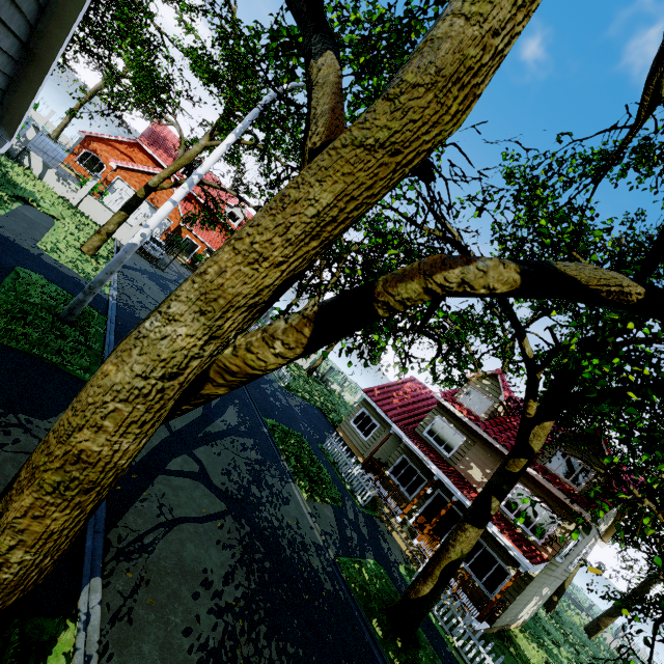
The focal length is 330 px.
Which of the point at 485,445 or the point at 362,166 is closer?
the point at 362,166

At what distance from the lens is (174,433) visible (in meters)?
9.16

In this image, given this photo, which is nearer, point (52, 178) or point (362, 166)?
point (362, 166)

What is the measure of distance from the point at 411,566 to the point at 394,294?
15.0m

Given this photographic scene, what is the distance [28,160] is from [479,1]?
25.9 m

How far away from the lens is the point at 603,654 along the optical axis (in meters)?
28.2

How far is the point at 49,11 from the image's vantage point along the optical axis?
445 centimetres

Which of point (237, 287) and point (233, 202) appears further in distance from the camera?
point (233, 202)

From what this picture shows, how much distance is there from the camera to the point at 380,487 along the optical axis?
1684 centimetres

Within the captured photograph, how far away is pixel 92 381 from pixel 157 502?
6118 mm

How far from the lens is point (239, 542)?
298 inches

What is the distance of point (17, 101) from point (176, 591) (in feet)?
28.3

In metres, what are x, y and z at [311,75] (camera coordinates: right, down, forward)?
(-0.17, -2.19, 2.83)

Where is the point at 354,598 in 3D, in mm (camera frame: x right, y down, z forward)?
(608, 7258, 9055)

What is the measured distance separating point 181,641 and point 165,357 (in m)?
5.55

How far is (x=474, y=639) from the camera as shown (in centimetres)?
1056

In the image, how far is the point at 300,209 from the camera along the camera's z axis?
1905mm

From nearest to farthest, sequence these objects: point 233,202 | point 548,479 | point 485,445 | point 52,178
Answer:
point 548,479, point 485,445, point 52,178, point 233,202

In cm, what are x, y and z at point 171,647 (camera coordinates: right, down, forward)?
(-232, 457, 480)

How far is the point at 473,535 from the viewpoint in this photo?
9.48 metres

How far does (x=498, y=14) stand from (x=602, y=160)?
10554 millimetres

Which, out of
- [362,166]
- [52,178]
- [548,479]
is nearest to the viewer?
[362,166]

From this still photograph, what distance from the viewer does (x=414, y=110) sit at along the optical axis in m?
1.88
